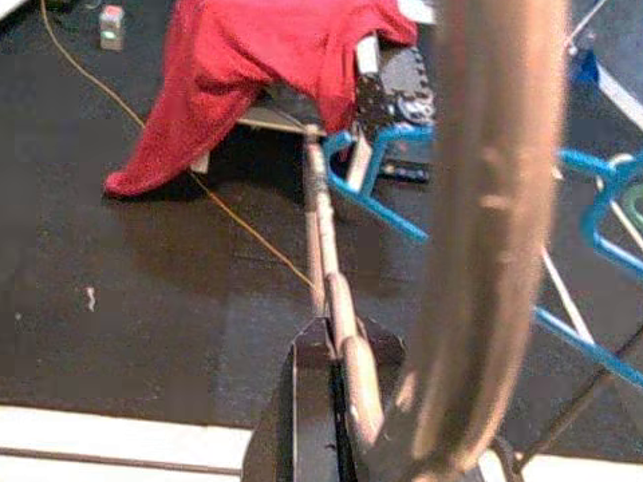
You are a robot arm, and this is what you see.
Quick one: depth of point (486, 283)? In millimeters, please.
50 millimeters
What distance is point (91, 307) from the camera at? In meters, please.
1.094 meters
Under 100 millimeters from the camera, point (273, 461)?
yes
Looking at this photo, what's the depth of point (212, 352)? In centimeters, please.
107.8 centimeters
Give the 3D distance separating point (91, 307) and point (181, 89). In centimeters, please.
52.0 centimeters
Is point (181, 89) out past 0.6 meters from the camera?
yes
